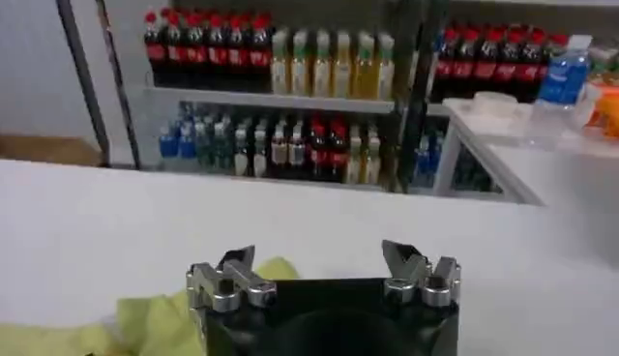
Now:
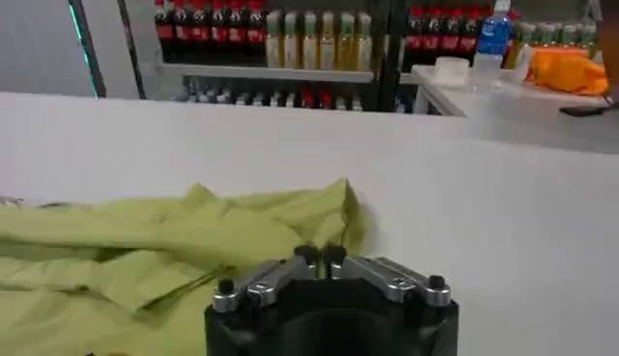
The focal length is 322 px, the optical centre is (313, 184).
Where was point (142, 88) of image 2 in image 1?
[128, 112]
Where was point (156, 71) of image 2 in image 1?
[145, 94]
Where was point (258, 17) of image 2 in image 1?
[263, 38]
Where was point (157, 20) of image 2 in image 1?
[146, 39]
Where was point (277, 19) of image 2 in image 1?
[284, 40]
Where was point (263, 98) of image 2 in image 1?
[267, 126]
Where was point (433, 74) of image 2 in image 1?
[471, 113]
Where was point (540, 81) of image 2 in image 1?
[609, 130]
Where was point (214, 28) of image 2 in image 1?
[211, 49]
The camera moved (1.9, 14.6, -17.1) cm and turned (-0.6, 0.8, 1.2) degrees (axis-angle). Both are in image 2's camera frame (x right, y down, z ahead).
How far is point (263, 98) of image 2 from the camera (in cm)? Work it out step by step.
Same point in image 1: (267, 126)
Lens distortion: small
With the camera's turn undone = (267, 126) rotated by (0.6, -0.8, -1.2) degrees = (261, 123)
Parallax in y = 123 - 98 = 25 px
Pixels from centre = 123 - 184 = -61 px
Depth = (focal length × move down - pixels from centre × move ahead) / parallax = (322 × 14.6 - (-61) × (-17.1)) / 25 = (4701.2 - 1043.1) / 25 = 3658.1 / 25 = 146.3 cm
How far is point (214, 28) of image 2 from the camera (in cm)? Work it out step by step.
Same point in image 1: (211, 49)
Lens distortion: small
With the camera's turn undone = (211, 49) rotated by (0.6, -0.8, -1.2) degrees = (203, 47)
Parallax in y = 47 - 28 = 19 px
Pixels from centre = 47 - 184 = -137 px
Depth = (focal length × move down - pixels from centre × move ahead) / parallax = (322 × 14.6 - (-137) × (-17.1)) / 19 = (4701.2 - 2342.7) / 19 = 2358.5 / 19 = 124.1 cm
